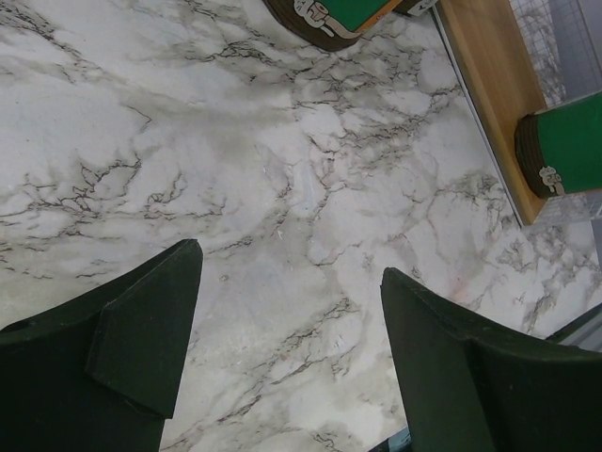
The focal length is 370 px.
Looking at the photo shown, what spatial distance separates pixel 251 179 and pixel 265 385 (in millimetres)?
137

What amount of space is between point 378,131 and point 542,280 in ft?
1.09

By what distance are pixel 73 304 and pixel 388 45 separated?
36.1 centimetres

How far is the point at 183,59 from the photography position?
234 mm

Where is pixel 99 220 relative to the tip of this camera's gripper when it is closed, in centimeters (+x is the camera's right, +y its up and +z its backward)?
(-10.3, 2.4, -4.6)

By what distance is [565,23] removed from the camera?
64.0cm

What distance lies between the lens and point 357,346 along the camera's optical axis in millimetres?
287

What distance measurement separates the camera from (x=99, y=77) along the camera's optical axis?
0.20m

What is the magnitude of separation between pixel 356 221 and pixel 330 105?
98 mm

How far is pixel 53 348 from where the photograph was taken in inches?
2.60

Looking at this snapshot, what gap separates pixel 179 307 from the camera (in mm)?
124

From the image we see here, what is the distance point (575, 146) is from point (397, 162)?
0.23m

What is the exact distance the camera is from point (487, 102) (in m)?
0.43

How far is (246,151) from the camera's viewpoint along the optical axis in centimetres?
25.3

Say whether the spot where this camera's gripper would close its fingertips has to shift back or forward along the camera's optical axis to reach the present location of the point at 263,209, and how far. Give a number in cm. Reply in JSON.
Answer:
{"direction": "forward", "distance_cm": 10.5}

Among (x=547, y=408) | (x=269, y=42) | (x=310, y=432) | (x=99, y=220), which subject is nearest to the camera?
(x=547, y=408)

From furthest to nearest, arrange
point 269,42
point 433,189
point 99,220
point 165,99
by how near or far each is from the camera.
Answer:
1. point 433,189
2. point 269,42
3. point 165,99
4. point 99,220

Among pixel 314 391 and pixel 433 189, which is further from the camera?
pixel 433 189

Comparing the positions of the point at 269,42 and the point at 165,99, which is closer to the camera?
the point at 165,99

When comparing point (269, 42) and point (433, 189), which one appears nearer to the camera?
point (269, 42)

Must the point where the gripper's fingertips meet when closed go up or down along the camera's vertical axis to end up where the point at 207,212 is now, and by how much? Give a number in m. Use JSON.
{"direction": "up", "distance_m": 0.030}

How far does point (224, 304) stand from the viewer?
0.752 ft

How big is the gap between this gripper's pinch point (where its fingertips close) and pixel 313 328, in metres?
0.13

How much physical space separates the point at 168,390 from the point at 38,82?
173 millimetres

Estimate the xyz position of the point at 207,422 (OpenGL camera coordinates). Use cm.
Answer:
(-5.6, -11.2, -21.4)

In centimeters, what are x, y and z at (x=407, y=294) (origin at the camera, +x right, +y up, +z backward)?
(3.2, -2.0, -11.4)

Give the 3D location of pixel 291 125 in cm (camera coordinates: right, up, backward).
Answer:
(-0.9, 7.9, -27.7)
